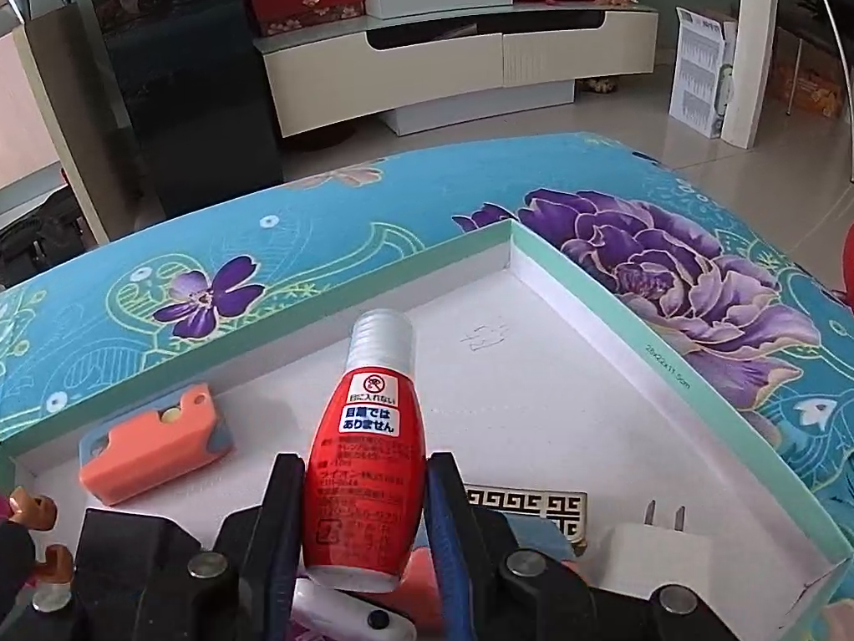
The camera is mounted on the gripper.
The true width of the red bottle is 27 millimeters.
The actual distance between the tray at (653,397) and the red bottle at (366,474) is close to 156 millimeters.
